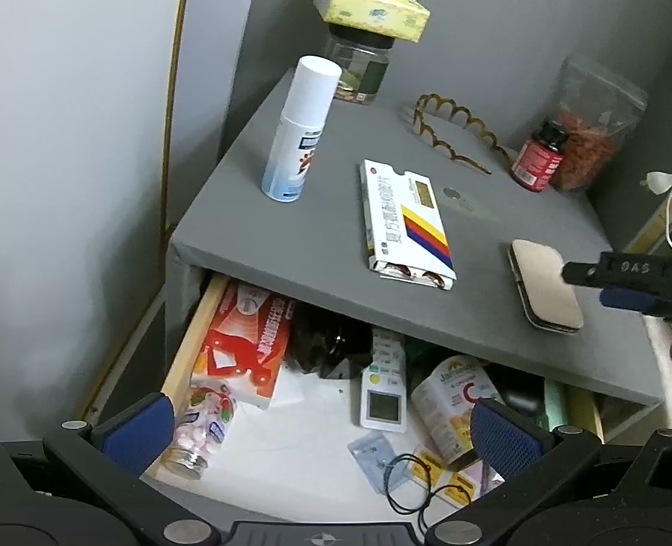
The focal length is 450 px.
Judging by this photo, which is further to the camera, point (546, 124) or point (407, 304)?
point (546, 124)

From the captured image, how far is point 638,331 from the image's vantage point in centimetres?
49.9

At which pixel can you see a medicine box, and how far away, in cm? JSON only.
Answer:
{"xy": [408, 221], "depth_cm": 44.2}

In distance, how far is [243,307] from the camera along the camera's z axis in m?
0.445

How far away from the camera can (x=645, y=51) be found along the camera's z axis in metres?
0.567

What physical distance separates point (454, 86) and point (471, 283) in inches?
14.95

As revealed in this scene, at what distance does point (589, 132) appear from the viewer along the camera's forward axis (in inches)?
24.71

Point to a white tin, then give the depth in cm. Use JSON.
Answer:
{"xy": [451, 405], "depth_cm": 41.7}

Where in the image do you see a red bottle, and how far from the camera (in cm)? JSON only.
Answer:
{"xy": [541, 153], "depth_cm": 60.2}

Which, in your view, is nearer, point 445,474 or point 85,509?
point 85,509

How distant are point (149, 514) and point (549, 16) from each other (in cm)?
74.7

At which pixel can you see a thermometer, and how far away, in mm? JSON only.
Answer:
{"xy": [383, 397], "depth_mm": 444}

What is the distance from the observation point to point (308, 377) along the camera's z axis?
1.449 feet

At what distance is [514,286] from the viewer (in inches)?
18.26

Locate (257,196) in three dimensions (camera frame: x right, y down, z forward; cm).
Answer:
(-7.3, -7.2, 43.0)

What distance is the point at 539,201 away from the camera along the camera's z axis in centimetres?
62.5

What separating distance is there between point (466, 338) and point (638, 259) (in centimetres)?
16.4

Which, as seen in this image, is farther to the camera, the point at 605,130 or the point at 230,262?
the point at 605,130

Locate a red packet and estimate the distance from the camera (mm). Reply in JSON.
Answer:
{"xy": [247, 341], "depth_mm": 424}

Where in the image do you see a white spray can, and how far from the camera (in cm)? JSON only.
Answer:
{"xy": [302, 129], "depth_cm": 35.9}

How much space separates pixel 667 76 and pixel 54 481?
84.9 cm

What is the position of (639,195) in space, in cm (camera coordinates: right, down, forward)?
(46.8, -12.9, 60.5)

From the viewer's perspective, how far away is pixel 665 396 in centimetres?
44.2
